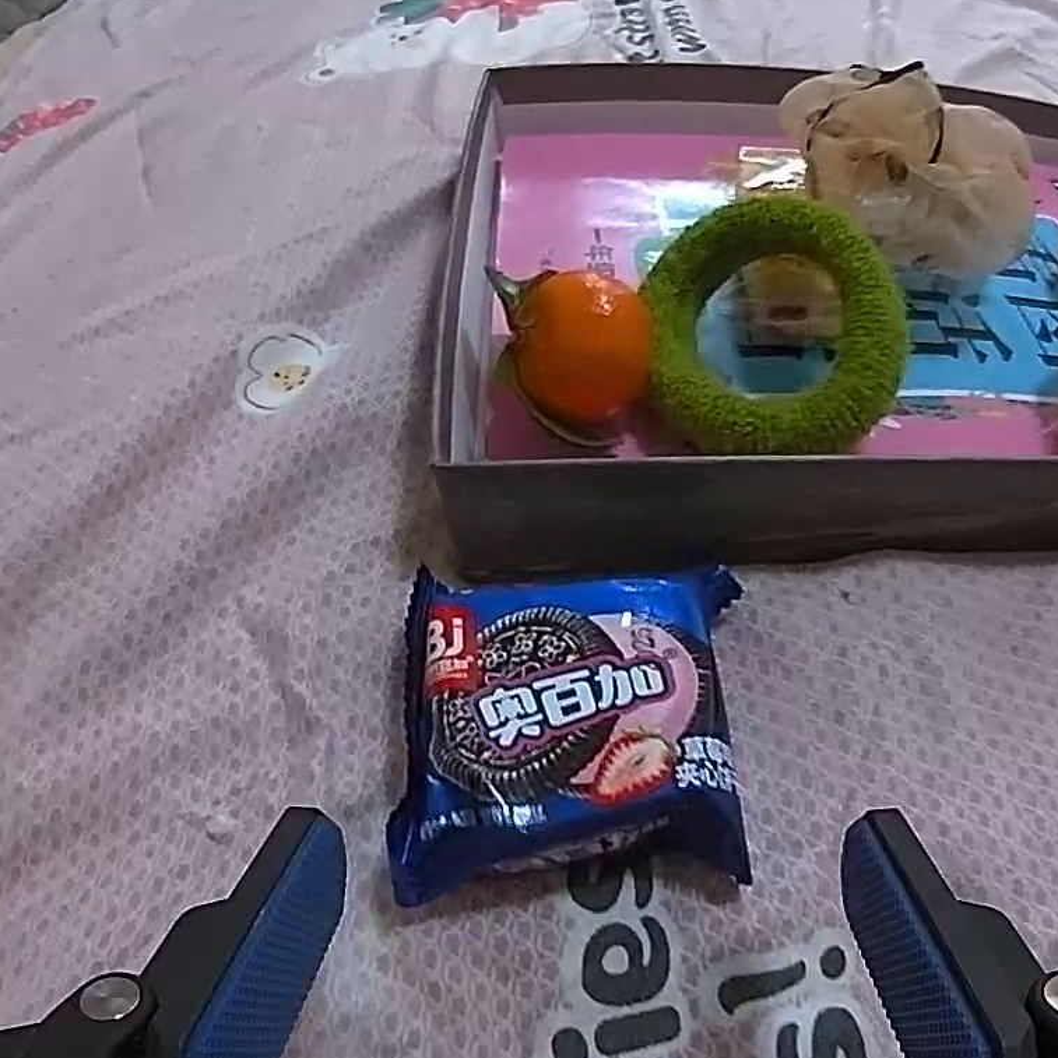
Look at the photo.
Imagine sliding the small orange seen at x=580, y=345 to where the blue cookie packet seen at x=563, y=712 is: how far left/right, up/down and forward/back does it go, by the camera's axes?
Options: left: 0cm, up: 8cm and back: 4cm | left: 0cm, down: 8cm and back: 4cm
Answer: left: 0cm, down: 8cm and back: 4cm
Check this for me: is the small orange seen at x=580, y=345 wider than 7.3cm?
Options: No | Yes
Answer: No
